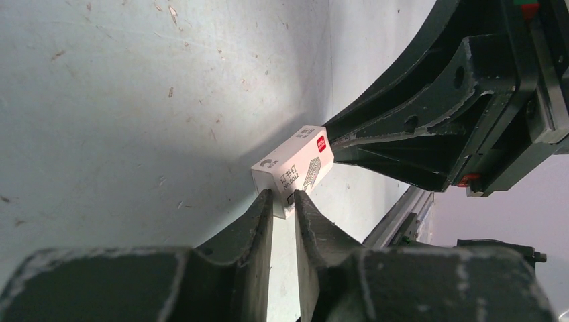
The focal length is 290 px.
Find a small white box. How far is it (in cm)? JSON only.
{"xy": [291, 170], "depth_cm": 14.9}
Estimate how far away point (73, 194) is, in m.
0.09
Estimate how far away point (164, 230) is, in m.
0.11
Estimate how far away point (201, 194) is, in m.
0.12
